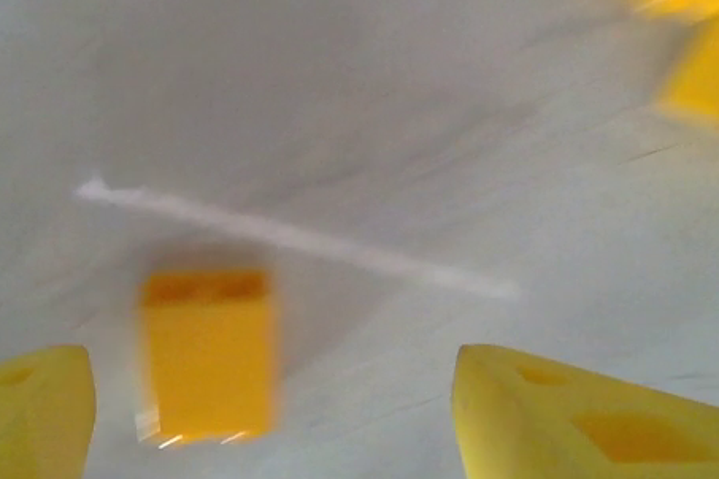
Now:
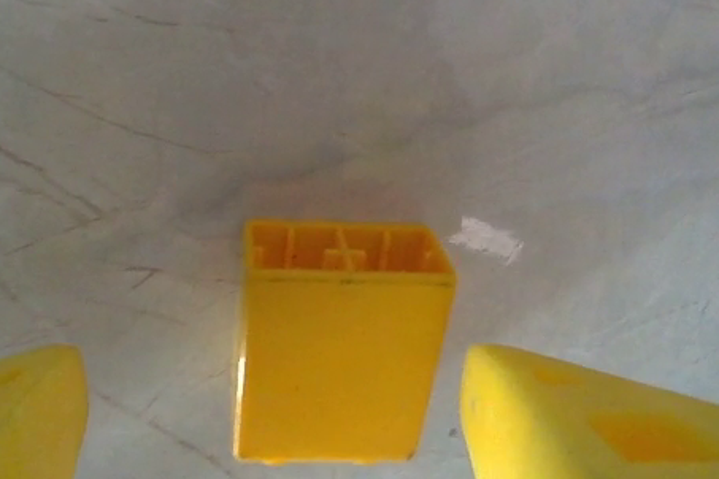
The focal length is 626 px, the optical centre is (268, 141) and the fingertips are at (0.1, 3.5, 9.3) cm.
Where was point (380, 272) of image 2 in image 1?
[231, 297]
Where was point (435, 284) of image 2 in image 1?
[268, 303]
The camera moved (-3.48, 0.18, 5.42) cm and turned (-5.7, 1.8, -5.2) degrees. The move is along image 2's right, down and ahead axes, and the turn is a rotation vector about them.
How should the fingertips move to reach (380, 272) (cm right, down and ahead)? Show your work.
Match in image 1: (231, 297)
Lens distortion: small
Corrected for the turn = (231, 297) rotated by (5.7, -1.8, 5.2) degrees = (201, 228)
Disparity in x = 201 − 380 = -179 px
Pixels from centre = 201 − 268 = -67 px
Depth = (focal length × move right − pixels from centre × move ahead) / disparity = (626 × (-3.48) − (-67) × 5.42) / (-179) = (-2178.48 − (-363.14)) / (-179) = -1815.34 / (-179) = 10.1 cm
Right of the camera = (x − centre x) × depth / focal length = (380 − 268) × 10.1 / 626 = 1.8 cm
Down from the camera = (y − centre y) × depth / focal length = (272 − 141) × 10.1 / 626 = 2.1 cm
From the fingertips = (right, down, depth) − fingertips = (1.8, 2.1, 10.1) − (0.1, 3.5, 9.3) = (1.7, -1.4, 0.8) cm
Between the fingers? maybe
